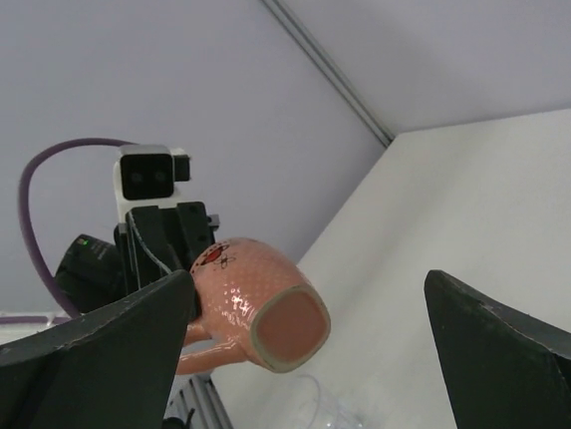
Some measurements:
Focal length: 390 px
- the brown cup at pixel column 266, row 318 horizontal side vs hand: Left
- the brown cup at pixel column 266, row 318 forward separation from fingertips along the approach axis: 0.7cm
